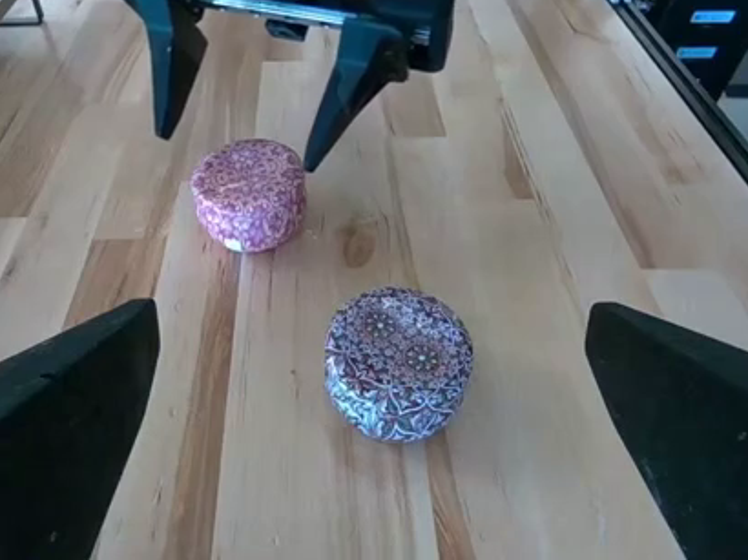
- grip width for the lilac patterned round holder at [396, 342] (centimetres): 6
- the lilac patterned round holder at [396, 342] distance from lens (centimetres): 25
